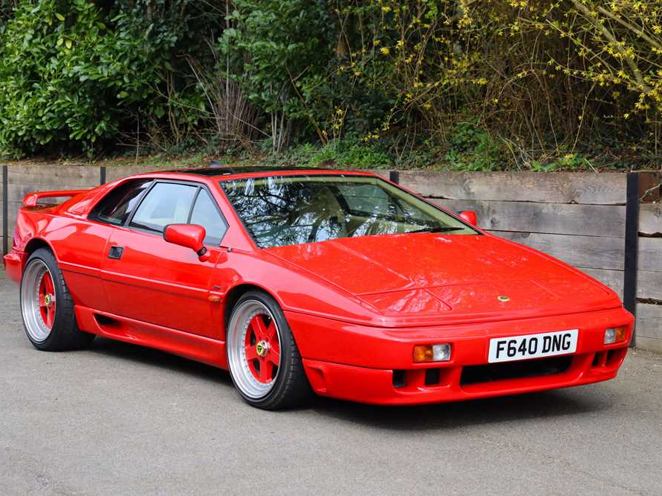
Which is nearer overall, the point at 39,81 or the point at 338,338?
the point at 338,338

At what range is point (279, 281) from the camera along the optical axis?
203 inches

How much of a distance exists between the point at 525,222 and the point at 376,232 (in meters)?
2.30

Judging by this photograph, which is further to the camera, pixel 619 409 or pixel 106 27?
pixel 106 27

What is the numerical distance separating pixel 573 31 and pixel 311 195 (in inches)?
138

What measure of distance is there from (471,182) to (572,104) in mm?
1309

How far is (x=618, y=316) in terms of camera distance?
519cm

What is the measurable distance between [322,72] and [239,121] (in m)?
1.73

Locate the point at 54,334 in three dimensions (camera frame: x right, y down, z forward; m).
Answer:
(-1.92, 0.60, 6.97)

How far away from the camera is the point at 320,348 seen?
4.91 meters

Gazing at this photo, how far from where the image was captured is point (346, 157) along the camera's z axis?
1015cm

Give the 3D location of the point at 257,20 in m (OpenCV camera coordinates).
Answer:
(-0.80, -2.47, 10.89)

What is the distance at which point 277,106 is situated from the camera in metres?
11.3

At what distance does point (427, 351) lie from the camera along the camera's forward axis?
465 centimetres

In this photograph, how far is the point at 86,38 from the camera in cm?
1312

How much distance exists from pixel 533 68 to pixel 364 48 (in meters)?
2.22

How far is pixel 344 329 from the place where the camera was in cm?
478

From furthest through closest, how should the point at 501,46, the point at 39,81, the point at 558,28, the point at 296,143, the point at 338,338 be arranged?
the point at 39,81 → the point at 296,143 → the point at 501,46 → the point at 558,28 → the point at 338,338

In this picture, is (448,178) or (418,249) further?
(448,178)

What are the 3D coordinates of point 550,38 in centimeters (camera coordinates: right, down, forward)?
(190, -181, 869)

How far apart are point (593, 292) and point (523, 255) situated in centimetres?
56

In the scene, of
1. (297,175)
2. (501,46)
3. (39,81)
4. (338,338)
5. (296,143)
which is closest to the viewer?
(338,338)

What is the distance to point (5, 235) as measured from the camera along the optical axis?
1302cm
